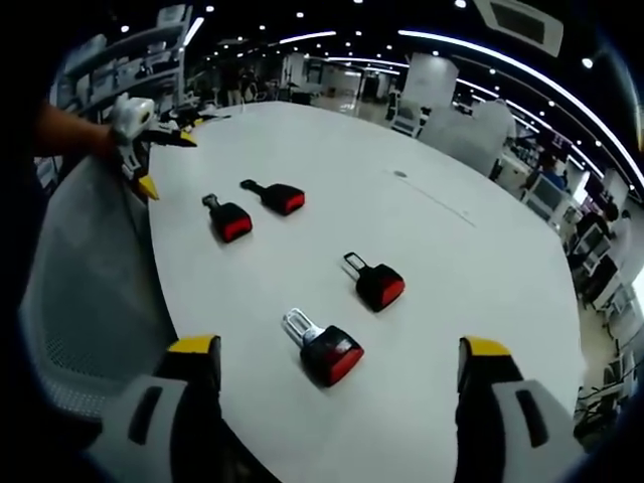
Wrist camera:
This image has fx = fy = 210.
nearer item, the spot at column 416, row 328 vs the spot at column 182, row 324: The spot at column 182, row 324.
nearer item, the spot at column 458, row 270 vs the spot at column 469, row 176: The spot at column 458, row 270.
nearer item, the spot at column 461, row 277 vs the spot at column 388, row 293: The spot at column 388, row 293.
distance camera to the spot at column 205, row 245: 0.284 metres.
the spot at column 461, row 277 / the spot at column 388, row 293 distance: 0.162 metres.
